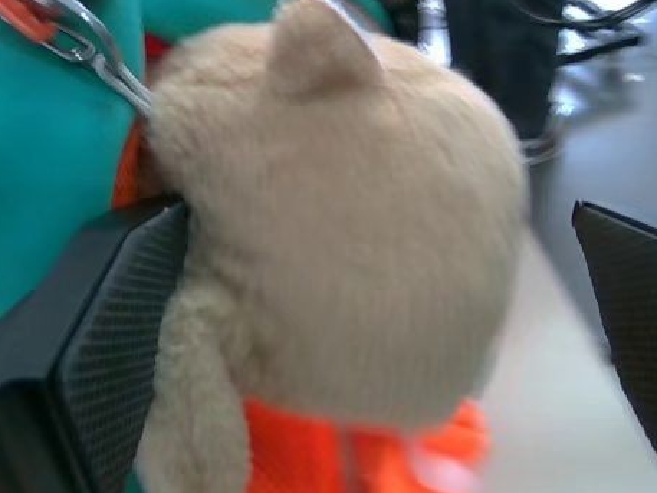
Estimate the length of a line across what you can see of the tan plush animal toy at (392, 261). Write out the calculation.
True span ≈ 5.5 cm
Edges: (188, 255), (517, 265)
Span in the image = √((517 − 188)² + (265 − 255)²) = 329 px
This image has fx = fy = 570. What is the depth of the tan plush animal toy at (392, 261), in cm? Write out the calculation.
Depth = focal length × true span ÷ span in the image = 570 × 5.5 ÷ 329 = 9.5 cm
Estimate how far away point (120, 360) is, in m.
0.069
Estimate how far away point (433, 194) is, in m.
0.094
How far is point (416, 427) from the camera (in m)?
0.096
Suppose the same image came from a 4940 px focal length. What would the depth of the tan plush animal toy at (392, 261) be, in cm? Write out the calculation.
Depth = focal length × true span ÷ span in the image = 4940 × 5.5 ÷ 329 = 82.6 cm
